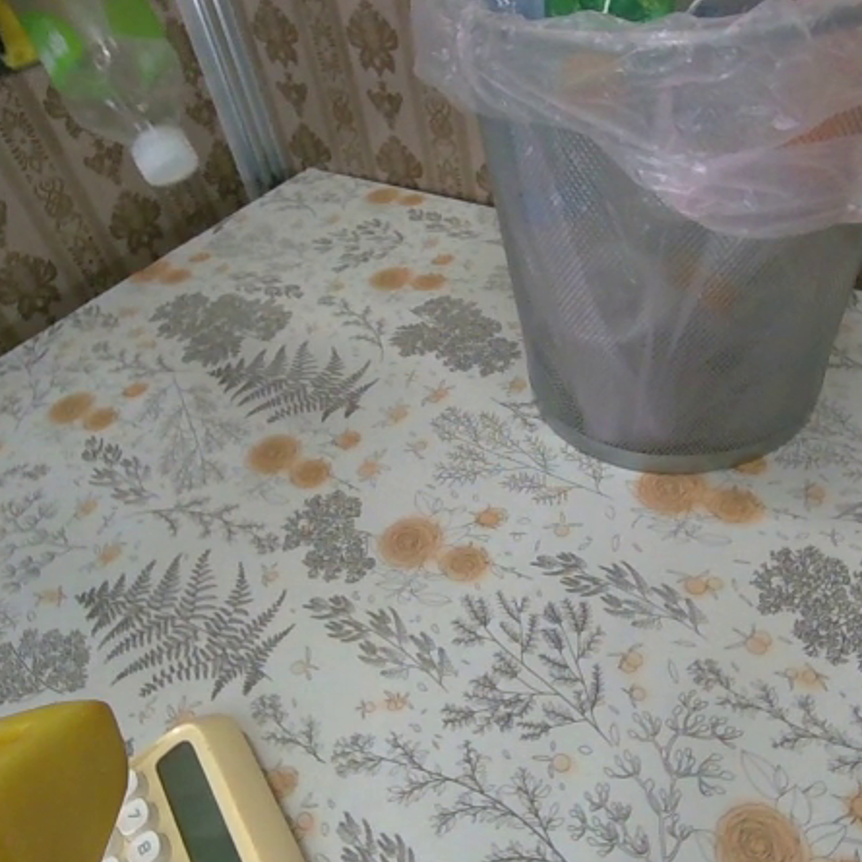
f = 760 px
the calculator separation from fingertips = 32.6 centimeters
